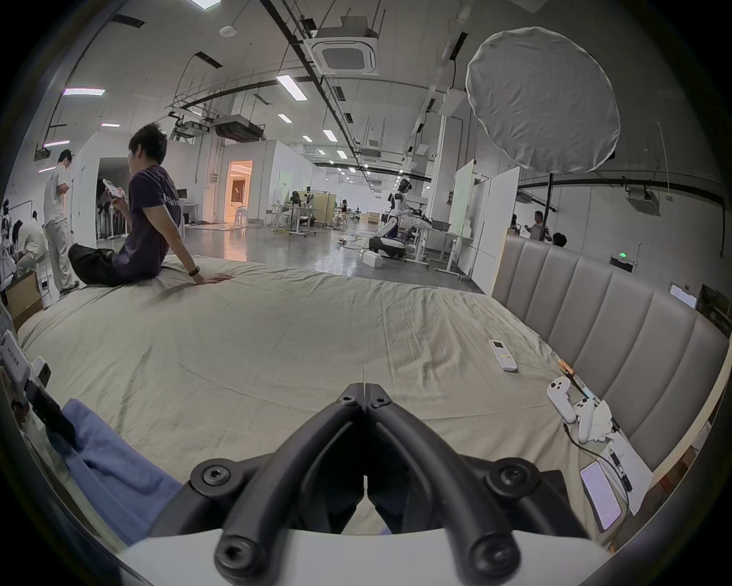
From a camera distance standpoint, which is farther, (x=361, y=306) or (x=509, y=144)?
(x=509, y=144)

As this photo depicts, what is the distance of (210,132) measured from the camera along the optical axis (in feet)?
15.335

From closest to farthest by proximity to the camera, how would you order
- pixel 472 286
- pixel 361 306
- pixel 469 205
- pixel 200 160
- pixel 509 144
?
pixel 361 306 < pixel 509 144 < pixel 472 286 < pixel 469 205 < pixel 200 160

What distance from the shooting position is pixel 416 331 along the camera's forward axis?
2.017 feet

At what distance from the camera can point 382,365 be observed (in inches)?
17.96

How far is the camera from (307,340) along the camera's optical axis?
1.635 feet

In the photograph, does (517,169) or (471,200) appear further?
(471,200)

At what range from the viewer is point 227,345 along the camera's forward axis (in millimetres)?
413

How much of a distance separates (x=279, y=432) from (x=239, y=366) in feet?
0.563

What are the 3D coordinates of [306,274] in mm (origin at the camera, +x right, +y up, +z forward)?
(-275, 86, 961)

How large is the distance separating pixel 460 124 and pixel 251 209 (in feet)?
23.080

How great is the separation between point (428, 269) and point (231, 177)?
23.582 feet

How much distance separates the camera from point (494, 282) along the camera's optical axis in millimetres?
1015

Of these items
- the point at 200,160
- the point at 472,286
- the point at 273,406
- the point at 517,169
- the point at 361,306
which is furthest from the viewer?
the point at 200,160

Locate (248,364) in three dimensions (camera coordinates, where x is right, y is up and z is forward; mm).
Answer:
(-235, -142, 375)

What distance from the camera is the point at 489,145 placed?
505.5 centimetres

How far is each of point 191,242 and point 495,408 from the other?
17.782 feet

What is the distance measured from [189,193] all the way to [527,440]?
8.833 m

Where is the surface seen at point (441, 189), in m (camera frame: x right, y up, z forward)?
(2.033, 2.824, 5.232)

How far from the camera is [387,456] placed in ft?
0.210

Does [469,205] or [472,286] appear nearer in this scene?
[472,286]

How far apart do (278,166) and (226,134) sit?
2226 millimetres

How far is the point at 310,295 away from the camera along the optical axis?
0.754 m
